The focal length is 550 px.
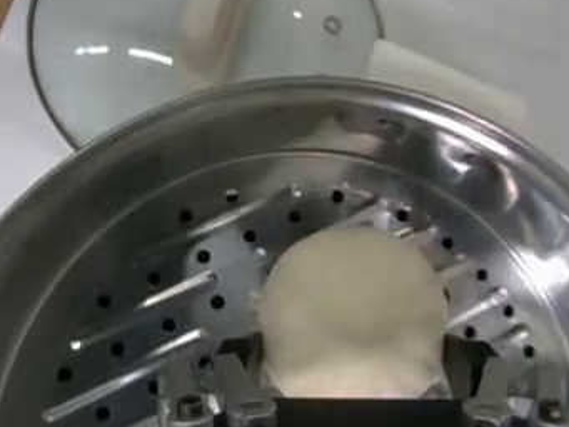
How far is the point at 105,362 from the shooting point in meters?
0.250

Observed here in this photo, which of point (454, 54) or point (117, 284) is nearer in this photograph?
point (117, 284)

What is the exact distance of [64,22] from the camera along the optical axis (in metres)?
0.457

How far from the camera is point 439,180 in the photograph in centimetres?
25.7

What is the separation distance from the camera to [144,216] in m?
0.254

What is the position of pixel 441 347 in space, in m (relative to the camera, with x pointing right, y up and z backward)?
(0.066, -0.056, -0.227)

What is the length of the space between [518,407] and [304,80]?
142mm

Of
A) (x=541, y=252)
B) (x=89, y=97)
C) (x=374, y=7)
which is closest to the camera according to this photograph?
(x=541, y=252)

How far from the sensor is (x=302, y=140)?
25.3 centimetres

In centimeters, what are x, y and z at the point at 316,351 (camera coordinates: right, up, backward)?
(1.4, -5.8, -23.2)

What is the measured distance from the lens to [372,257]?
0.242m

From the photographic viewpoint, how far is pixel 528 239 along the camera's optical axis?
0.248 m

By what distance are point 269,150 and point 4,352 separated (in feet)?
0.447

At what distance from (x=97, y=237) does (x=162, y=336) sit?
55mm

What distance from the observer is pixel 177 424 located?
5.63 inches

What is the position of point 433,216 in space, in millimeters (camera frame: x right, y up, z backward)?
(74, -1, -271)

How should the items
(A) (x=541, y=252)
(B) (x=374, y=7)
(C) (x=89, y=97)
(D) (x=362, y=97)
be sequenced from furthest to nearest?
1. (B) (x=374, y=7)
2. (C) (x=89, y=97)
3. (A) (x=541, y=252)
4. (D) (x=362, y=97)

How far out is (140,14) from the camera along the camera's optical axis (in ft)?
1.515

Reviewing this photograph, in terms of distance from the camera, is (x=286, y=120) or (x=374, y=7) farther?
(x=374, y=7)

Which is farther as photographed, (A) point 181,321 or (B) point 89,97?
(B) point 89,97

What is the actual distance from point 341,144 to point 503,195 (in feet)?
0.252

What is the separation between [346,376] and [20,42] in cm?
38.5

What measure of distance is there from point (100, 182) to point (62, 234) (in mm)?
26
